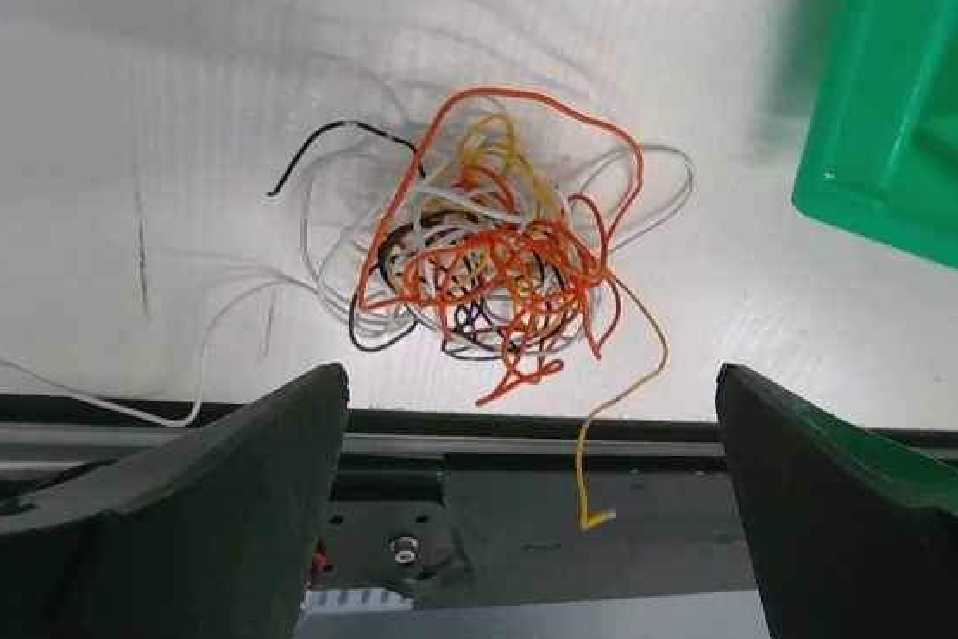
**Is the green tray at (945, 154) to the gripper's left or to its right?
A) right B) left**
A)

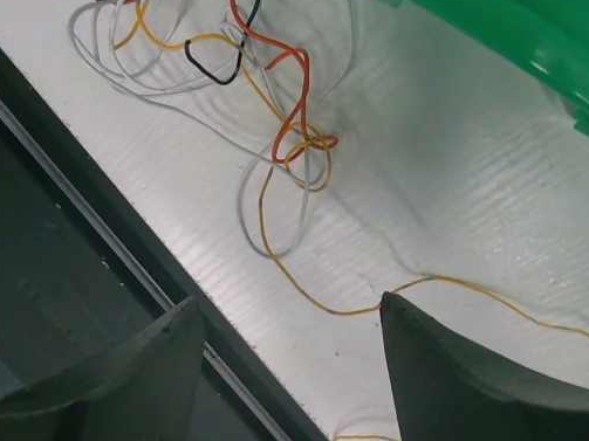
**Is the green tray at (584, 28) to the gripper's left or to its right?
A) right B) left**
A)

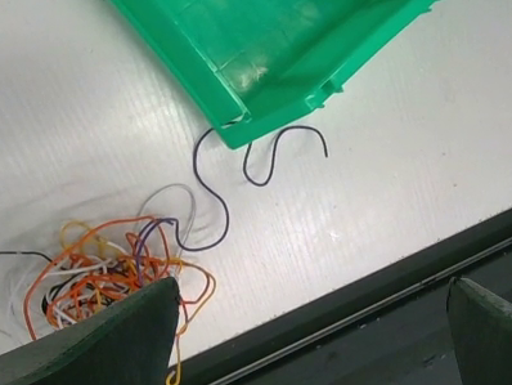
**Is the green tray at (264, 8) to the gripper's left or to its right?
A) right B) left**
B)

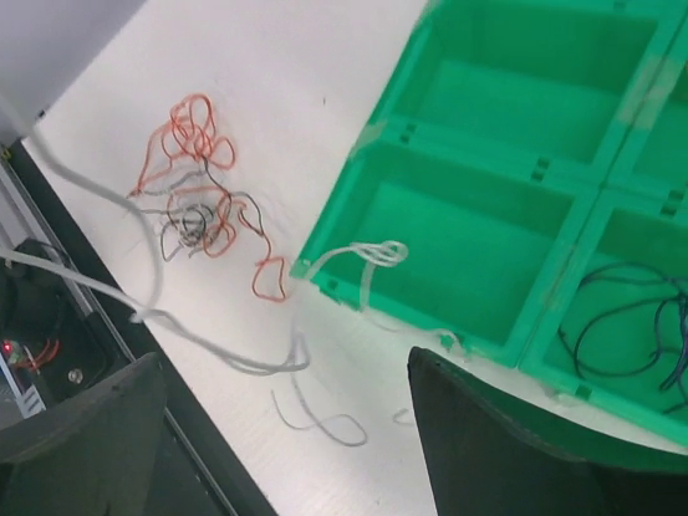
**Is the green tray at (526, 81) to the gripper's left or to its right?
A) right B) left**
A)

